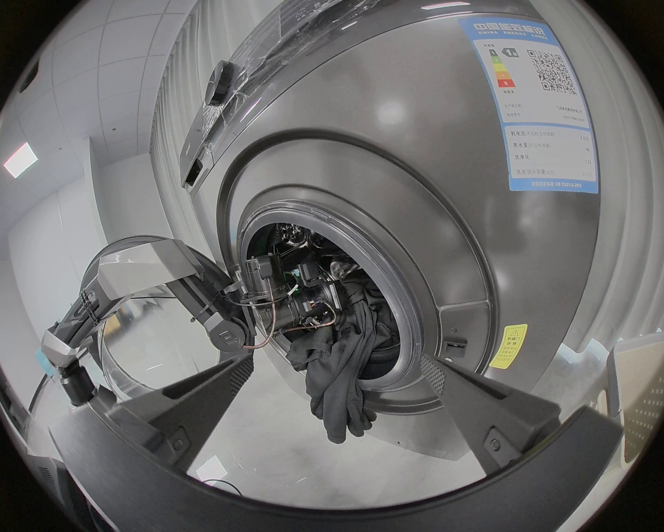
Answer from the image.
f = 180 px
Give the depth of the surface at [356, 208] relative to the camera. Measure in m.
about 0.142 meters
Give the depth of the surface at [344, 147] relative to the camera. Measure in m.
about 0.117 meters
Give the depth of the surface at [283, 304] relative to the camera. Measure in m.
about 0.250 meters
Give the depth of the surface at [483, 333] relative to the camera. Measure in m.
about 0.116 meters
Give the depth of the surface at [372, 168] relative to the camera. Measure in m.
about 0.115 meters
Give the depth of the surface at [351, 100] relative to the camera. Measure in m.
about 0.094 meters
